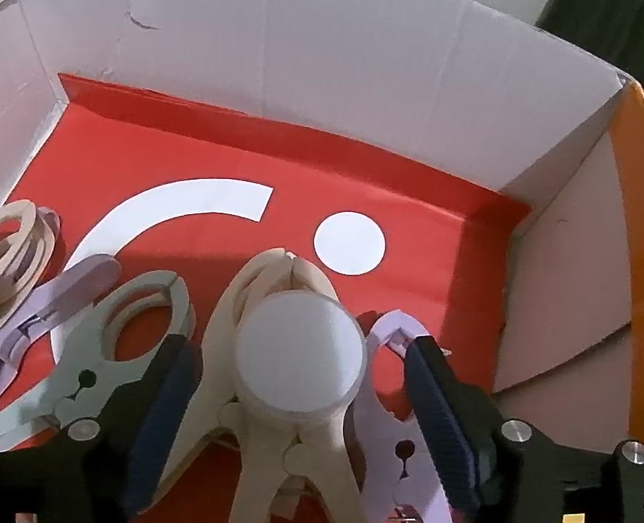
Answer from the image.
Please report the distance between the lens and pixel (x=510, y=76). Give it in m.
Approx. 0.136m.
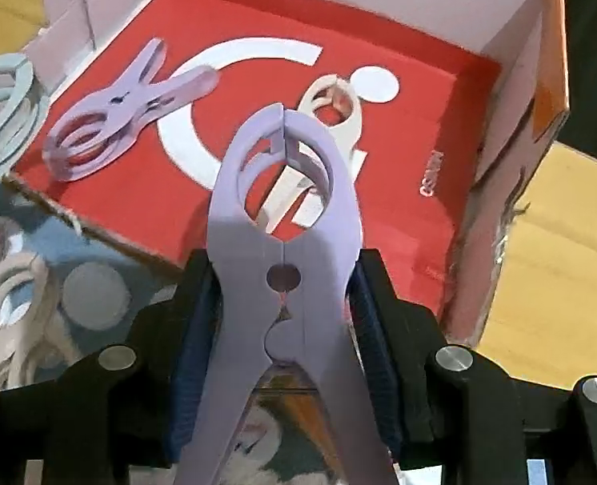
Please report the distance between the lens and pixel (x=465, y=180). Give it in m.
Approx. 0.275m.
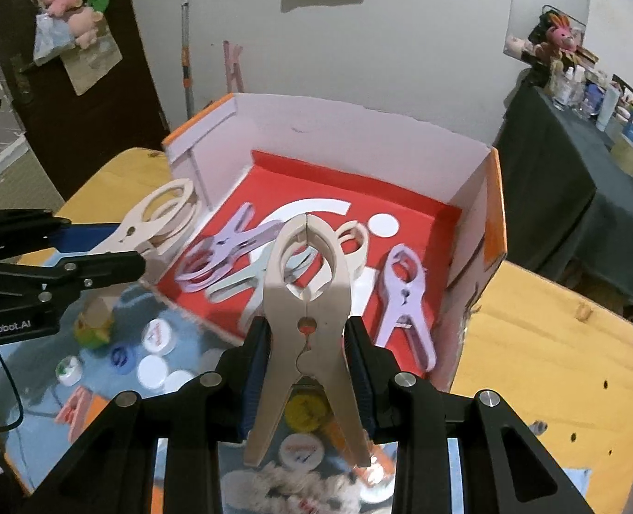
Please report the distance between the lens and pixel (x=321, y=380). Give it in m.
Approx. 0.100m.
